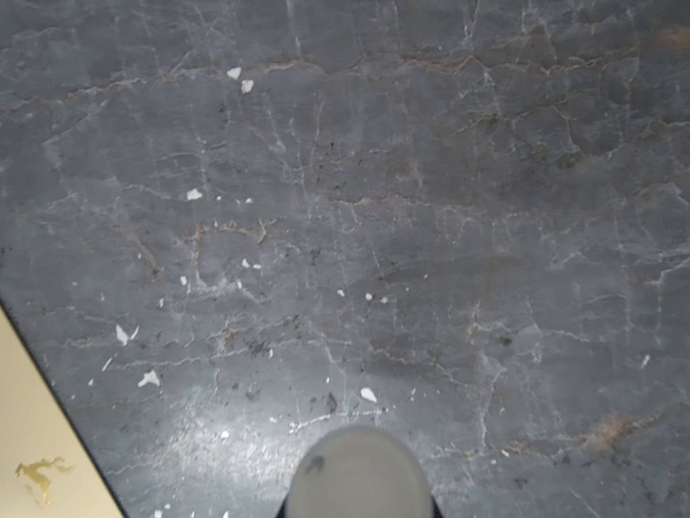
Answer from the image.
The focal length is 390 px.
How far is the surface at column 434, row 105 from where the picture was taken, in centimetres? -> 17.4
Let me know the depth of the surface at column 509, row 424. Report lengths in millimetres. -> 185
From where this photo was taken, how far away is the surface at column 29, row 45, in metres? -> 0.186
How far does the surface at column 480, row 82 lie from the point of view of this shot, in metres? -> 0.171
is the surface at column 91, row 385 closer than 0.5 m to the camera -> Yes.
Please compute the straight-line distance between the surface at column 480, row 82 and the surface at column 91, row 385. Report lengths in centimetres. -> 23.3
